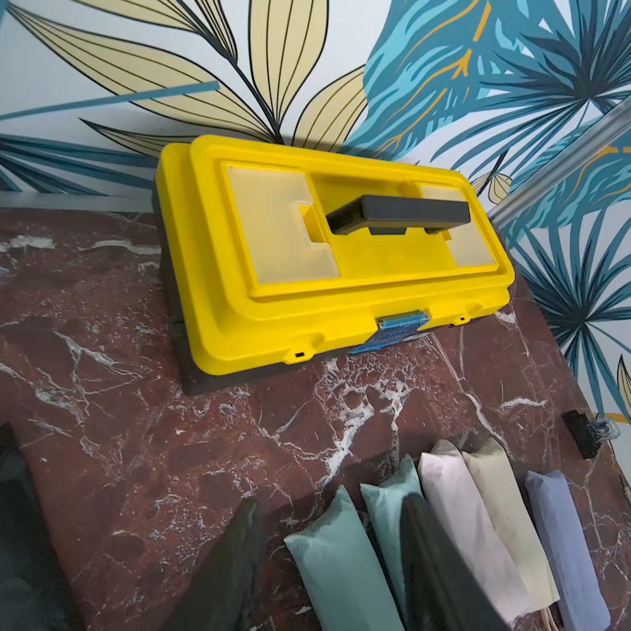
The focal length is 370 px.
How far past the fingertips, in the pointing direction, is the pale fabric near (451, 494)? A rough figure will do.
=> About 22 cm.
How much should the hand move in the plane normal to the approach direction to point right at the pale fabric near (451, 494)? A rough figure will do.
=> Right: 14 cm, down: 29 cm.
